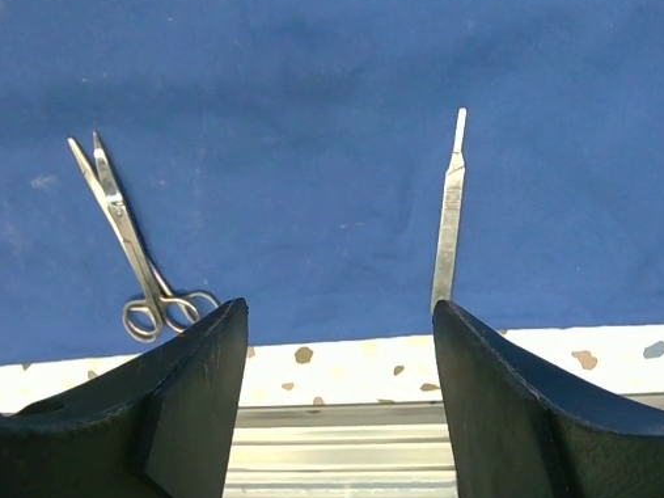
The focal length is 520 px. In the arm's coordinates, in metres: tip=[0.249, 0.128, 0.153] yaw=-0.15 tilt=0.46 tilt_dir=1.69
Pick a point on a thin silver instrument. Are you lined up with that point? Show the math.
Thin silver instrument: pixel (455, 177)
Where the gripper would land: (377, 175)
Error right in the picture ~ 0.041 m
Error up in the picture ~ 0.000 m
Picture right, in the arm's axes = (cos(yaw), sin(yaw)) = (cos(-0.15), sin(-0.15)) = (0.989, -0.149)
Picture up, in the arm's axes = (-sin(yaw), cos(yaw)) = (0.149, 0.989)
Move = error right * picture right + error up * picture up = 0.041 * (0.989, -0.149) + 0.000 * (0.149, 0.989) = (0.041, -0.006) m
Goal = tip + move = (0.249, 0.128) + (0.041, -0.006) = (0.290, 0.122) m
Distance to move = sqrt(0.041**2 + (-0.006)**2) = 0.041 m
Lined up (within 0.02 m)? 0.041 >= 0.02, so no
